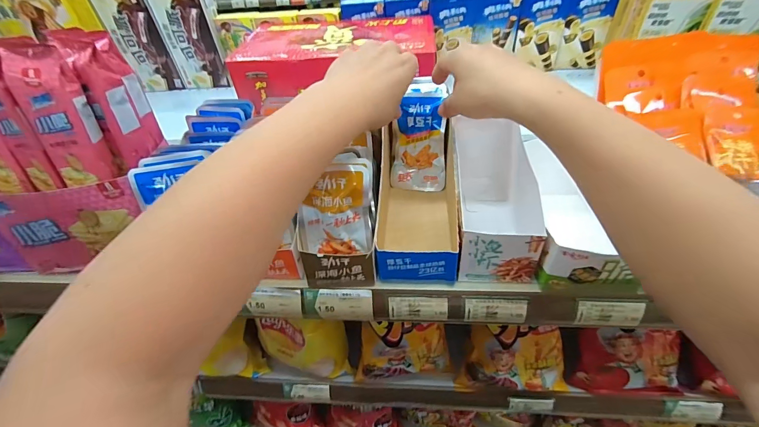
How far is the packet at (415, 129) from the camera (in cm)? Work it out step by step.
Opposite edges: (421, 81), (418, 191)
True size ~ 14.4 cm
Size in pixels = sqrt((421 - 418)**2 + (191 - 81)**2) = 110 px
Focal length ~ 350 px
Distance from the camera = focal length * true size / size in pixels = 350 * 14.4 / 110 = 45.8 cm
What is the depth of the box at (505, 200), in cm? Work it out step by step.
Opposite edges: (497, 118), (503, 282)
True size ~ 18.7 cm
Size in pixels = sqrt((503 - 497)**2 + (282 - 118)**2) = 164 px
Distance from the camera = focal length * true size / size in pixels = 350 * 18.7 / 164 = 39.9 cm
